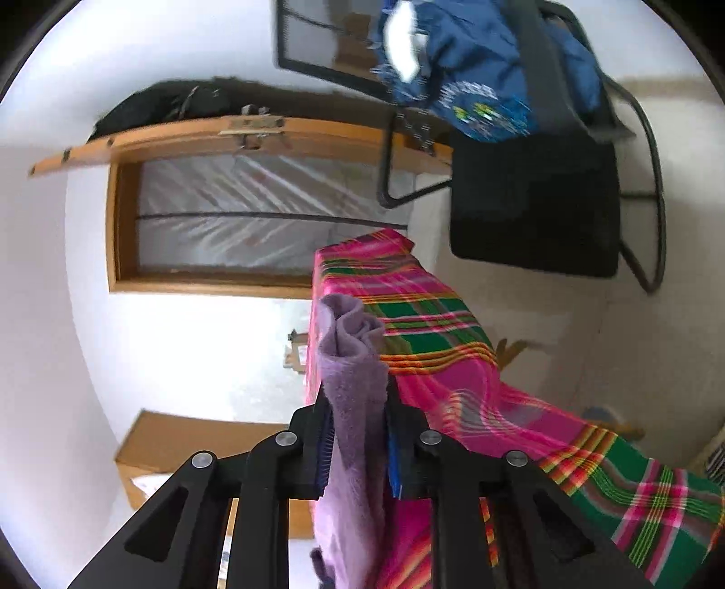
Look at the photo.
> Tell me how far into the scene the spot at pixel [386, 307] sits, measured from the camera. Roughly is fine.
13 in from the camera.
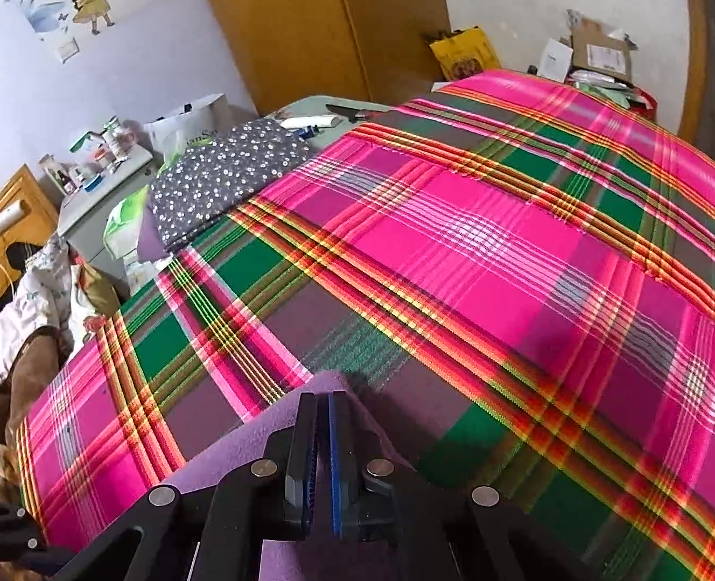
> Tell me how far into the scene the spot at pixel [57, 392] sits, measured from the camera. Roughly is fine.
7 in from the camera.
